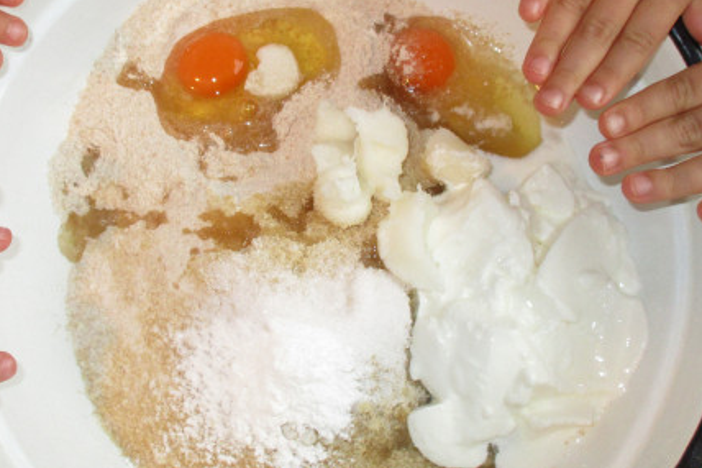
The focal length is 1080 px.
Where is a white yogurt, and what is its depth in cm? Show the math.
Position in the image: (494, 296)
Edge pixels: (350, 109), (583, 431)
Apparent span = √((583 - 350)² + (431 - 109)²) = 397 px
Actual span ≈ 18.7 cm
Distance = focal length × actual span / apparent span = 1080 × 18.7 / 397 = 50.9 cm
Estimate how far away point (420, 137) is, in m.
0.541
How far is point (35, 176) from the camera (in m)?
0.531
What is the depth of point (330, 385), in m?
0.510
